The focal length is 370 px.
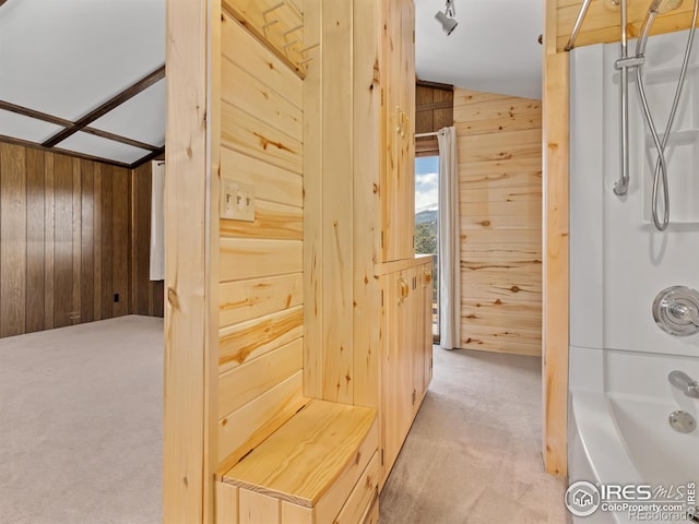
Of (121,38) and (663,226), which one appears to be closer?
(663,226)

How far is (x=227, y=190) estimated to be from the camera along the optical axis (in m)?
1.03

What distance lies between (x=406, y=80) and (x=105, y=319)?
5.25m

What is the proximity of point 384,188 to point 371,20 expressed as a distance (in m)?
0.62

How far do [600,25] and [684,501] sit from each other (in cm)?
176

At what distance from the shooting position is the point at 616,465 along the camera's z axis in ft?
3.49

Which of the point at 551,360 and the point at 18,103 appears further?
the point at 18,103

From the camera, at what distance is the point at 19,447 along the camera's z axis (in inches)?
73.4

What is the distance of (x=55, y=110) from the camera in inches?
155

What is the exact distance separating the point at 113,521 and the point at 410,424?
1.37 m

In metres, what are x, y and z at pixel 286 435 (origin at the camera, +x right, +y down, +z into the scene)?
(-0.20, 0.56, 1.20)

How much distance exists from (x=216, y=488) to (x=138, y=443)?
1235 mm

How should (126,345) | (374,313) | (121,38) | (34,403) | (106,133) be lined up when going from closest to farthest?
(374,313) → (34,403) → (121,38) → (126,345) → (106,133)

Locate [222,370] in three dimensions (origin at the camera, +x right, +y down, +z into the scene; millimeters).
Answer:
(-353, 302, 1032)

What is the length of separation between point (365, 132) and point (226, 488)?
1.22 m

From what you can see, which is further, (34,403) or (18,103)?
(18,103)

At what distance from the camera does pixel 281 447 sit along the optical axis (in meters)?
1.13

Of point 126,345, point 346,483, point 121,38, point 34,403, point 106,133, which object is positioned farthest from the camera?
point 106,133

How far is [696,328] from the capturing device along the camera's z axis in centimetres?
140

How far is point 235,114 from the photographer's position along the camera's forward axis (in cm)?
108

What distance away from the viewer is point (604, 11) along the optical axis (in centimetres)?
153

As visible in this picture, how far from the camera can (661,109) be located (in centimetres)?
147

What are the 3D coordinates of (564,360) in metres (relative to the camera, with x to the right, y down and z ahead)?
(0.92, 0.43, 1.60)
